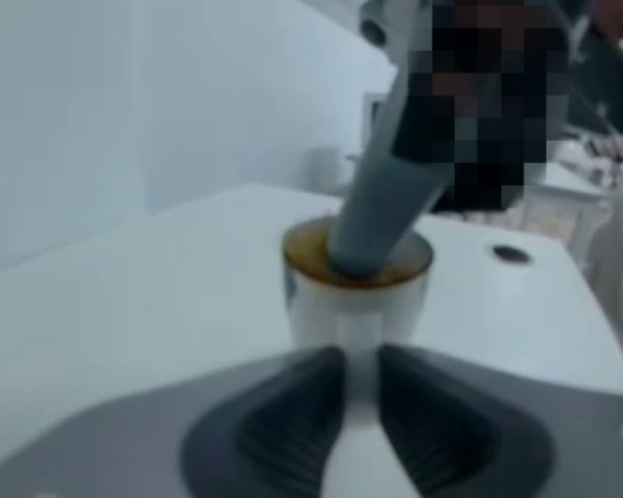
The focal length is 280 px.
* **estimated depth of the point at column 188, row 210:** 451 millimeters
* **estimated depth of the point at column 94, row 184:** 345 millimeters
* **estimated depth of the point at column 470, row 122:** 73 millimeters
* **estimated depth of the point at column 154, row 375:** 182 millimeters
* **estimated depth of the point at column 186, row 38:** 517 millimeters
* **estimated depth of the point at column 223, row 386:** 80 millimeters
